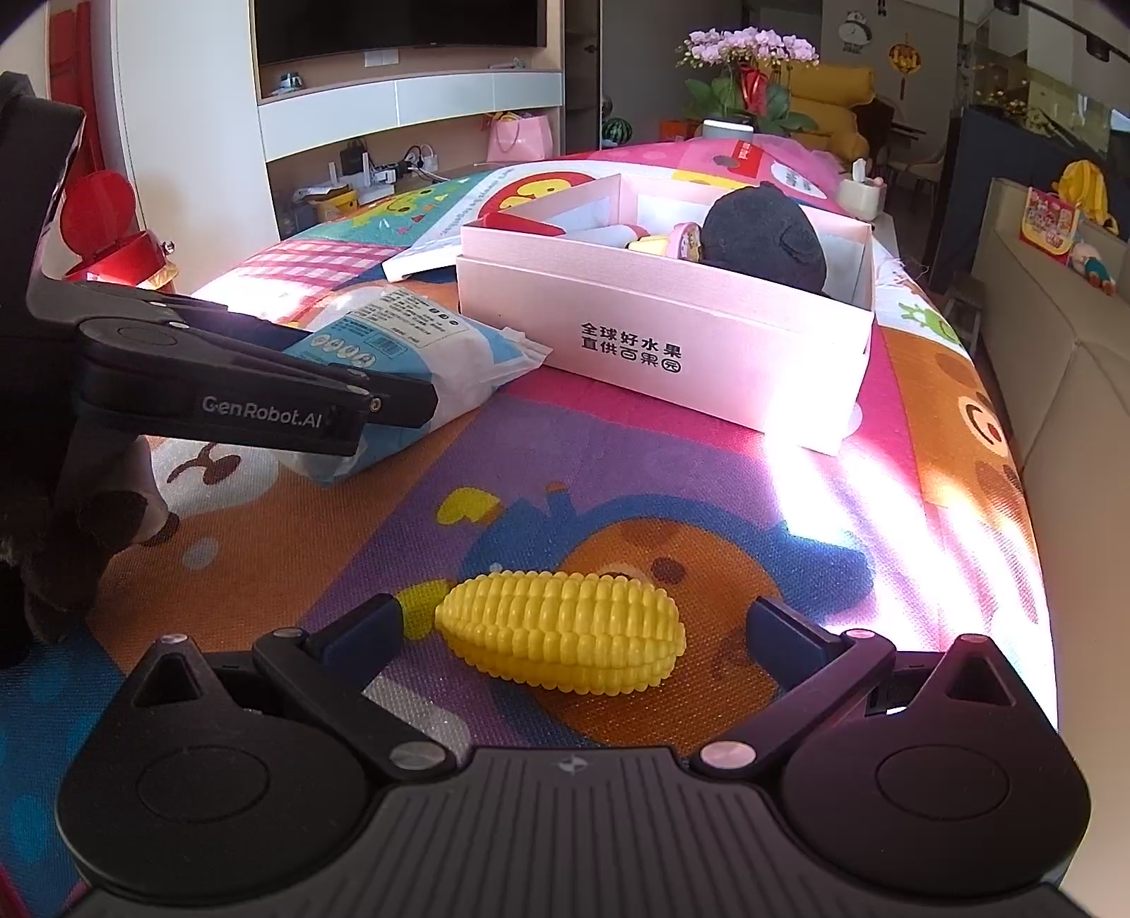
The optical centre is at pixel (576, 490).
Could you estimate the x, y, z coordinates of the toy corn relative to the camera? I'd like them in cm, and the axes are x right, y down, z forward. (-0.2, 3.6, 12.1)
